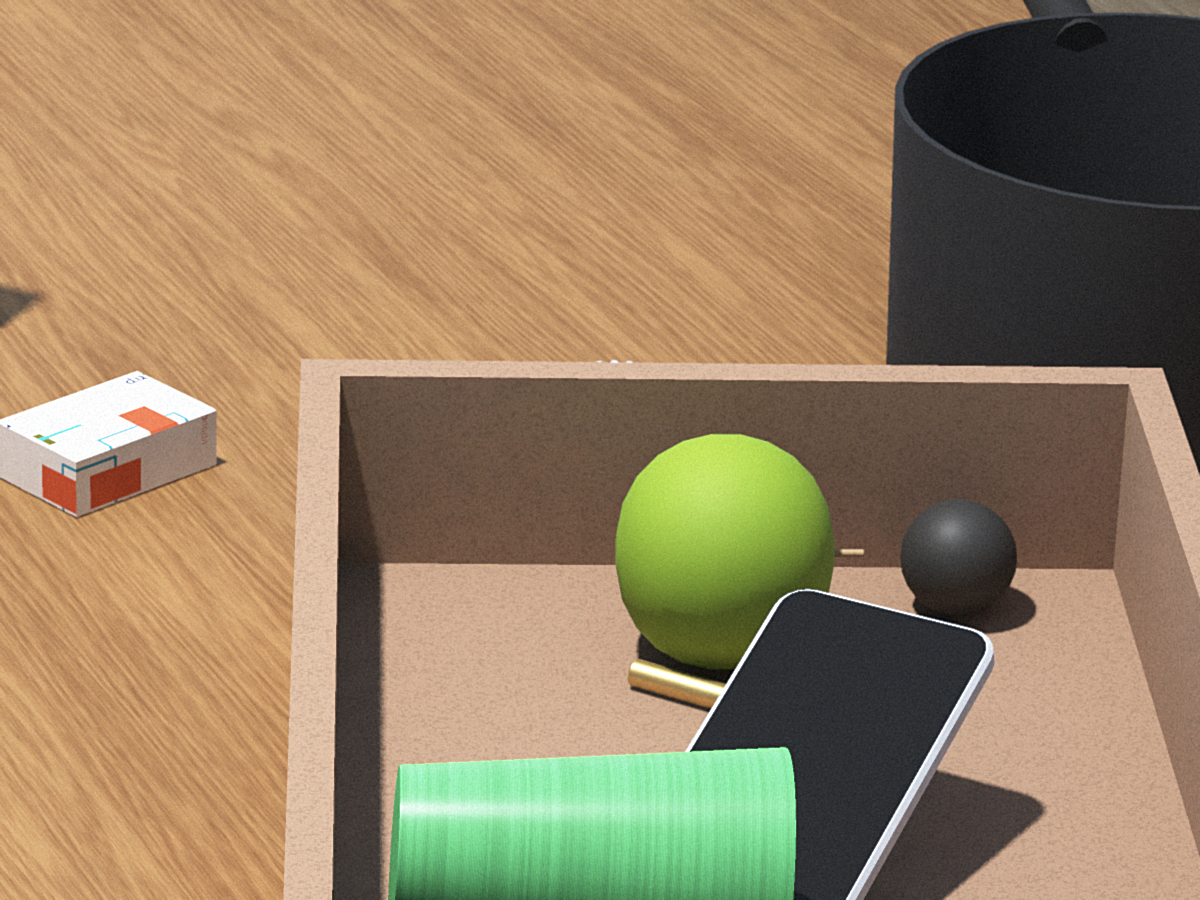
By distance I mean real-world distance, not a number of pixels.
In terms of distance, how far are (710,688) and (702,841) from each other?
0.223 m

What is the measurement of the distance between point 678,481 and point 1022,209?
21.2cm

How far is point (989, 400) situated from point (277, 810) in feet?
0.997

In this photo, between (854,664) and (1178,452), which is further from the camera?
(1178,452)

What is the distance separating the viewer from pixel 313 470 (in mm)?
1620

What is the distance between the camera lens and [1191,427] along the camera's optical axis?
1.781 meters

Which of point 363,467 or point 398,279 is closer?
point 363,467

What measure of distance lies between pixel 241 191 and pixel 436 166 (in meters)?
0.086

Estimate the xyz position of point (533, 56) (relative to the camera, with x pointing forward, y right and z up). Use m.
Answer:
(2.180, -0.030, 0.175)

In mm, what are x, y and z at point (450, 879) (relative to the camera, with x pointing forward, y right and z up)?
(1405, -43, -123)

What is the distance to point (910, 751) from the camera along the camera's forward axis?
1.520m

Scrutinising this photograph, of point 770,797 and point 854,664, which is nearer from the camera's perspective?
point 770,797

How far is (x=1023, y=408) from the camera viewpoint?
1704 millimetres

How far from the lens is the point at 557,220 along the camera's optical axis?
6.600ft

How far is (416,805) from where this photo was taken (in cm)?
141.1

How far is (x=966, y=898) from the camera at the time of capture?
1.524 metres

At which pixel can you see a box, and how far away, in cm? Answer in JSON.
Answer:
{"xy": [107, 443], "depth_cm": 175.3}

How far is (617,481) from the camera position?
5.609ft
